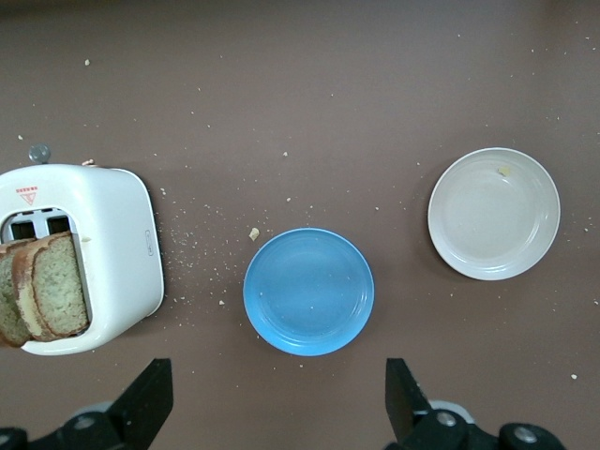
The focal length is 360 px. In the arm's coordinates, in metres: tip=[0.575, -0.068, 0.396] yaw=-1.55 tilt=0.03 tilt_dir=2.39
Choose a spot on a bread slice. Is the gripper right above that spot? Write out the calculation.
Bread slice: at (47, 280)
Going straight down, the gripper lands at: (302, 241)
Gap right in the picture ≈ -0.253 m
Gap up in the picture ≈ -0.009 m
Picture right, in the arm's axes = (cos(yaw), sin(yaw)) = (cos(-1.55), sin(-1.55)) = (0.021, -1.000)
Picture up, in the arm's axes = (-sin(yaw), cos(yaw)) = (1.000, 0.021)
Move = gap right × picture right + gap up × picture up = -0.253 × (0.021, -1.000) + (-0.009) × (1.000, 0.021) = (-0.014, 0.253) m
Goal = tip + move = (0.575, -0.068) + (-0.014, 0.253) = (0.561, 0.185) m
Length of the move = √((-0.014)² + 0.253²) = 0.253 m
Lined up (within 0.02 m)? 0.253 ≥ 0.02, so no
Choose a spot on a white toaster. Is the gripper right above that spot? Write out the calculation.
White toaster: at (100, 203)
Going straight down, the gripper lands at: (302, 241)
Gap right in the picture ≈ -0.232 m
Gap up in the picture ≈ 0.066 m
Picture right, in the arm's axes = (cos(yaw), sin(yaw)) = (cos(-1.55), sin(-1.55)) = (0.021, -1.000)
Picture up, in the arm's axes = (-sin(yaw), cos(yaw)) = (1.000, 0.021)
Move = gap right × picture right + gap up × picture up = -0.232 × (0.021, -1.000) + 0.066 × (1.000, 0.021) = (0.061, 0.233) m
Goal = tip + move = (0.575, -0.068) + (0.061, 0.233) = (0.636, 0.165) m
Length of the move = √(0.061² + 0.233²) = 0.241 m
Lined up (within 0.02 m)? 0.241 ≥ 0.02, so no
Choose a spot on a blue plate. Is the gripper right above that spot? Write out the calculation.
Blue plate: at (309, 290)
Going straight down, the gripper lands at: (302, 241)
Gap right in the picture ≈ 0.010 m
Gap up in the picture ≈ -0.078 m
Picture right, in the arm's axes = (cos(yaw), sin(yaw)) = (cos(-1.55), sin(-1.55)) = (0.021, -1.000)
Picture up, in the arm's axes = (-sin(yaw), cos(yaw)) = (1.000, 0.021)
Move = gap right × picture right + gap up × picture up = 0.010 × (0.021, -1.000) + (-0.078) × (1.000, 0.021) = (-0.078, -0.012) m
Goal = tip + move = (0.575, -0.068) + (-0.078, -0.012) = (0.497, -0.080) m
Length of the move = √((-0.078)² + (-0.012)²) = 0.079 m
Lined up (within 0.02 m)? 0.079 ≥ 0.02, so no
